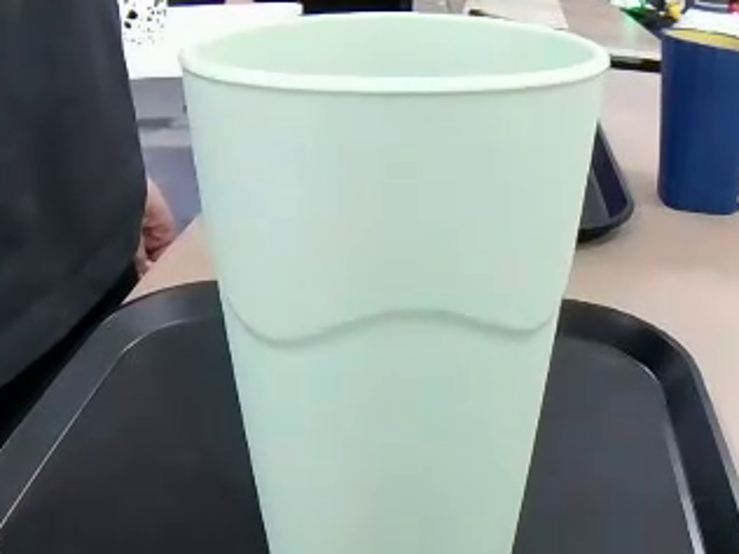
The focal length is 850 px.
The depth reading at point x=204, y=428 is 308 millimetres.
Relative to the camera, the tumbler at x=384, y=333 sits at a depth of 156 millimetres.
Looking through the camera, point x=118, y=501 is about 268 millimetres away.
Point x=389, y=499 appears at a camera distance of 176 millimetres.
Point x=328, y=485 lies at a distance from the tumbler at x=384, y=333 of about 42 millimetres.
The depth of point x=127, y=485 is 276 millimetres.
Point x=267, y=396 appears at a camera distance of 176 millimetres.
